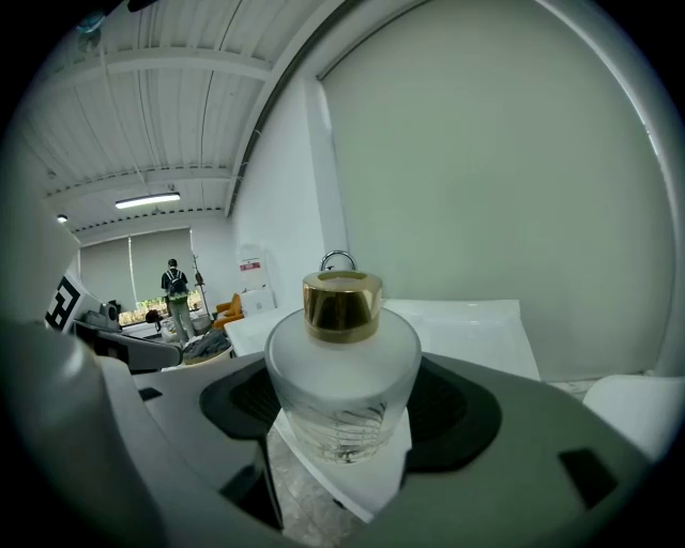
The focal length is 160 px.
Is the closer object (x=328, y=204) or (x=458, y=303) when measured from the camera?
(x=458, y=303)

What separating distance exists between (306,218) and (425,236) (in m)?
0.662

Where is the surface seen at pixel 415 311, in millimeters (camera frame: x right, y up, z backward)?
(247, -133, -517)

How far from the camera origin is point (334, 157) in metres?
0.898

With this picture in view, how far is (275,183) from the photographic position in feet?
4.004

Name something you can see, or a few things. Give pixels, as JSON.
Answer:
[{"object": "gold cap", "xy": [344, 299]}]

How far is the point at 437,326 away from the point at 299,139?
4.223 feet

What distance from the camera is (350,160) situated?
0.814 m

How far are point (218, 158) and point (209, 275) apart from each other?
2.663 metres

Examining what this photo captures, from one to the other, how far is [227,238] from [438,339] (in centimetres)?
461.0

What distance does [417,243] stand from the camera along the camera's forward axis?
2.065ft

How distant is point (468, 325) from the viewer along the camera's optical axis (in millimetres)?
371

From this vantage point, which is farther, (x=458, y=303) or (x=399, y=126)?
(x=399, y=126)

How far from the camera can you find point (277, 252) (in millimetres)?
1348

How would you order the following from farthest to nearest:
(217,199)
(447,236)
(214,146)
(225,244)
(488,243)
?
(225,244)
(217,199)
(214,146)
(447,236)
(488,243)

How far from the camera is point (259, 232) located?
5.552 feet

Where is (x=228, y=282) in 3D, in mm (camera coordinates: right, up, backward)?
(-2859, -222, -3526)

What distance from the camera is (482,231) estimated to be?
447 mm
